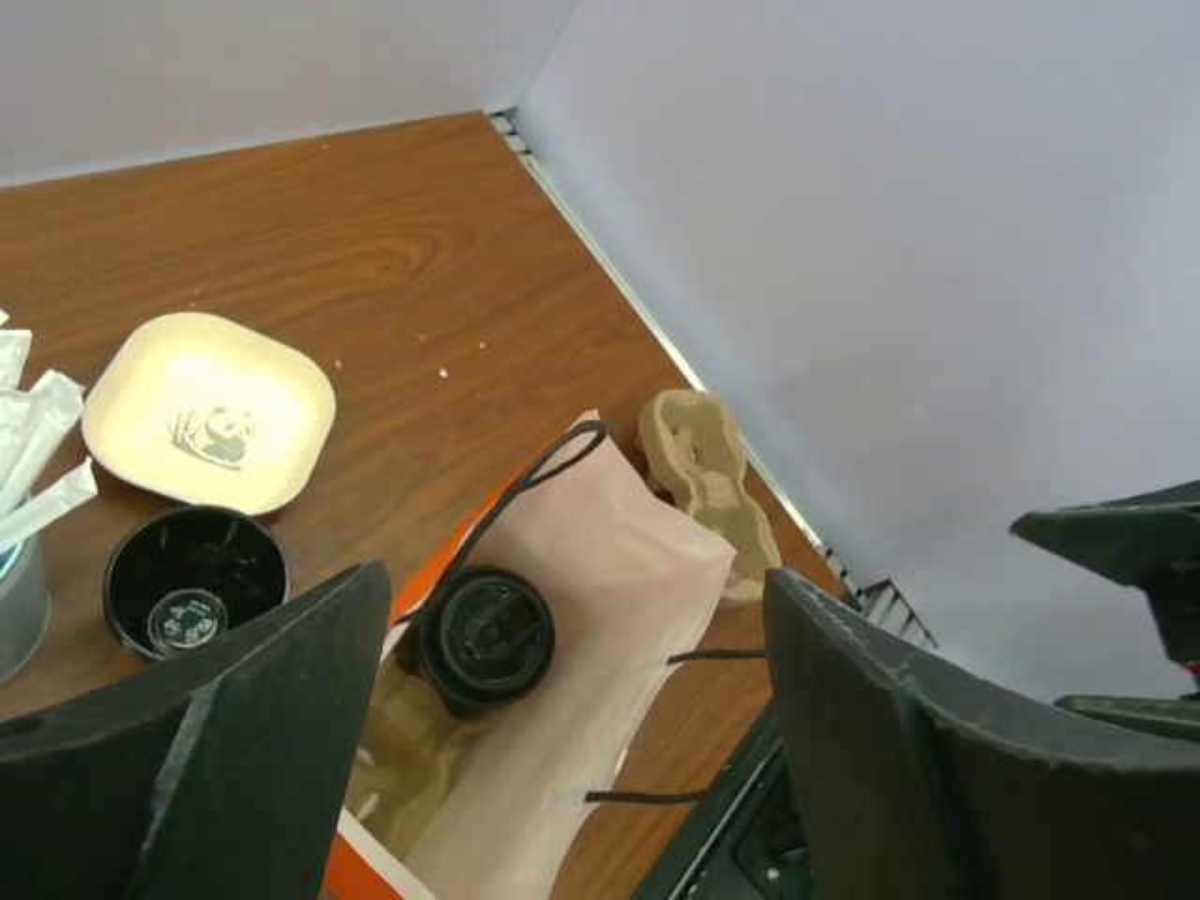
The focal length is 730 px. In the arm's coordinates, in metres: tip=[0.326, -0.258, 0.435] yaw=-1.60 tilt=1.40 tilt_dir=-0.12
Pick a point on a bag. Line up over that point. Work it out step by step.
Bag: pixel (627, 572)
Going straight down, the gripper lands at: (269, 789)
Error right in the picture ≈ 0.152 m
Error up in the picture ≈ 0.111 m
Picture right, in the arm's axes = (cos(yaw), sin(yaw)) = (cos(-1.60), sin(-1.60)) = (-0.029, -1.000)
Picture up, in the arm's axes = (-sin(yaw), cos(yaw)) = (1.000, -0.029)
Move = error right × picture right + error up × picture up = 0.152 × (-0.029, -1.000) + 0.111 × (1.000, -0.029) = (0.107, -0.155) m
New position = tip + move = (0.326, -0.258) + (0.107, -0.155) = (0.433, -0.413) m
Length of the move = √(0.107² + (-0.155)²) = 0.188 m
Lined up before the move (within 0.02 m)? 0.188 ≥ 0.02, so no
